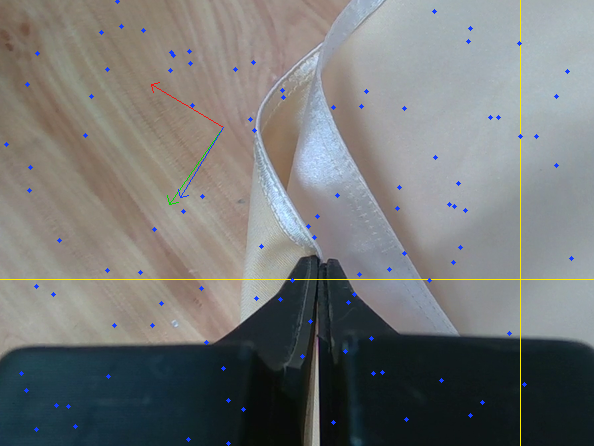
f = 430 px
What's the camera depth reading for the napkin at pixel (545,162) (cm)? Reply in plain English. The depth is 15 cm.
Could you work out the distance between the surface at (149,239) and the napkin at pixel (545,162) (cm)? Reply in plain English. About 16 cm, straight-line.
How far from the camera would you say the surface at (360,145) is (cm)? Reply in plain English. Around 17 cm.
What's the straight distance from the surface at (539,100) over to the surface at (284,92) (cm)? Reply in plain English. The distance is about 9 cm.
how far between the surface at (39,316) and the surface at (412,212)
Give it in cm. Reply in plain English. 18 cm
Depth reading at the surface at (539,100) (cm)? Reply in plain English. Maybe 15 cm.
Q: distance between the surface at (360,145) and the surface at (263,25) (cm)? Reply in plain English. That's roughly 6 cm.
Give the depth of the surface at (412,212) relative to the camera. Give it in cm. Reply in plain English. Approximately 16 cm.
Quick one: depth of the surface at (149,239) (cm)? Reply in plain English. Roughly 19 cm from the viewpoint.
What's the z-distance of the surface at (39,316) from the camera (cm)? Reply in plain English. That's 21 cm.
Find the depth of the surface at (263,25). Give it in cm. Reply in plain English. Somewhere near 17 cm.
